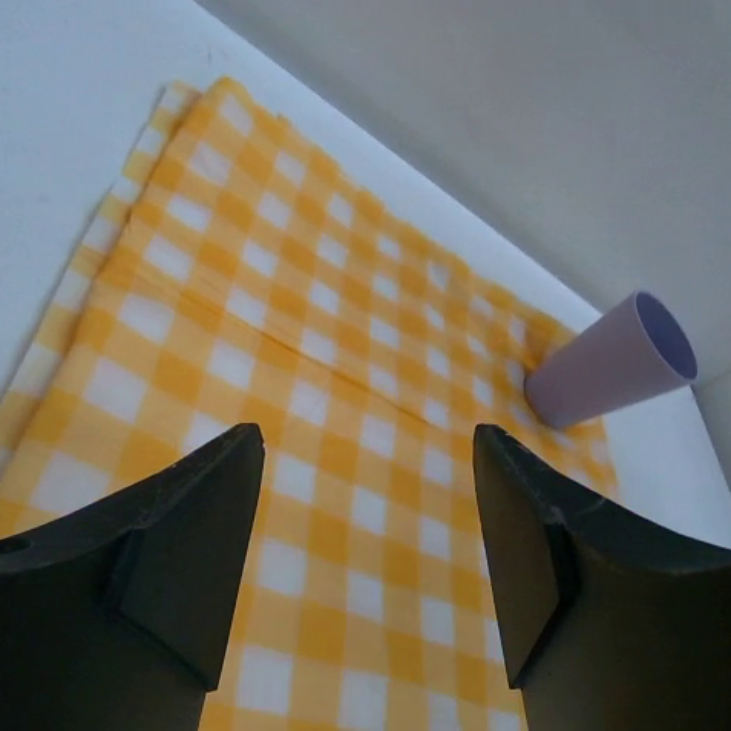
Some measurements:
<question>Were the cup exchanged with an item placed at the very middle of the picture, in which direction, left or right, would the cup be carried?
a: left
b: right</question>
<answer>a</answer>
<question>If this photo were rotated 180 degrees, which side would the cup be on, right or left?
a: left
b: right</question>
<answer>a</answer>
